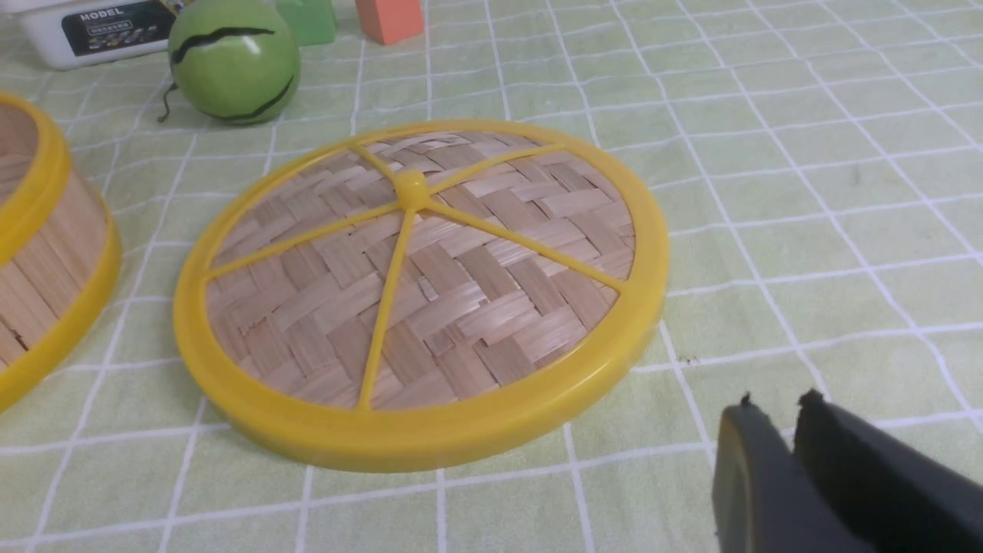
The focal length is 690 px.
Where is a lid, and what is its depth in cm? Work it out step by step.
Pixel: (425, 266)
Opposite edges: (203, 301), (666, 246)
Apparent size = √((666 − 203)² + (301 − 246)²) = 466 px
Real size ≈ 20.7 cm
Distance from the camera = focal length × real size ÷ apparent size = 690 × 20.7 ÷ 466 = 30.7 cm
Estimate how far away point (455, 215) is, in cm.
32.6
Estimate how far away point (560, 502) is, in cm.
24.9
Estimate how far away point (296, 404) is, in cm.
26.3
